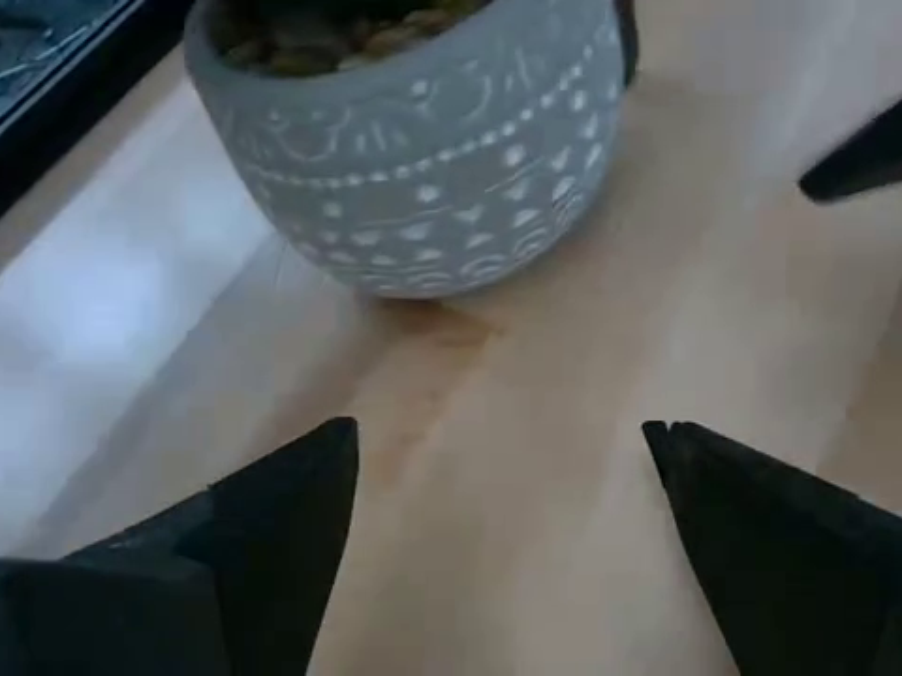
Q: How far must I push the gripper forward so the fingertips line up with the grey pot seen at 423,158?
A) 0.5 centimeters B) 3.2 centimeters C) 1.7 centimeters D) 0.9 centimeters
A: B) 3.2 centimeters
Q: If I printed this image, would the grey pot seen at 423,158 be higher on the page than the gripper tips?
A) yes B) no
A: A) yes
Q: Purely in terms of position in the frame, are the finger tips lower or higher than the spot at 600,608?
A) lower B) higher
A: B) higher
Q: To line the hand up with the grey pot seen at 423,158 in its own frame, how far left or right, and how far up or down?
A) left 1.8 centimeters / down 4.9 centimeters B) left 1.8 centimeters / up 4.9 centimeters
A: B) left 1.8 centimeters / up 4.9 centimeters
